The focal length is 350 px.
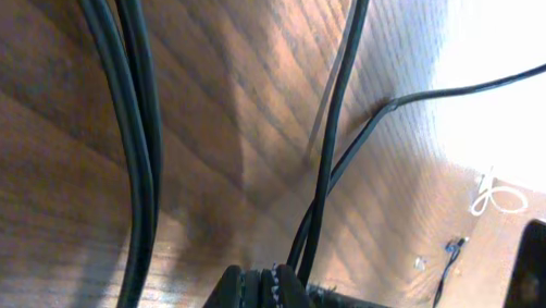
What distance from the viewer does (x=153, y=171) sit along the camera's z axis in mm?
87

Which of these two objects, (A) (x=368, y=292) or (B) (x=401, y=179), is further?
(A) (x=368, y=292)

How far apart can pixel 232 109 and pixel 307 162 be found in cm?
5.5

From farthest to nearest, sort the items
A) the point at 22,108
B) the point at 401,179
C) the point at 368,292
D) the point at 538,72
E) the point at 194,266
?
1. the point at 538,72
2. the point at 368,292
3. the point at 401,179
4. the point at 194,266
5. the point at 22,108

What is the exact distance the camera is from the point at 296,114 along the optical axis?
133mm

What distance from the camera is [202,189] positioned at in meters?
0.108

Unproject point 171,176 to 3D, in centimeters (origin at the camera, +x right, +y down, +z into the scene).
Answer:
(-2.8, 0.6, 9.7)

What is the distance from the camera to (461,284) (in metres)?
0.858

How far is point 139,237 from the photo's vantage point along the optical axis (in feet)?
0.296

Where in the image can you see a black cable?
(327,149)

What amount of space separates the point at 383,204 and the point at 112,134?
21.3 cm

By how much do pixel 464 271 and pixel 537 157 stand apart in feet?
1.055

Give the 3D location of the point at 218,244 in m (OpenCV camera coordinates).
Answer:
(-0.019, 0.032, 0.123)

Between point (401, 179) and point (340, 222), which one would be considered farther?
point (401, 179)

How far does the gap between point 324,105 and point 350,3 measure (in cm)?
3.9

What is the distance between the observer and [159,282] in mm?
107

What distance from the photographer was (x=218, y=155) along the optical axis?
0.356ft

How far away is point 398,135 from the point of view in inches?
9.05
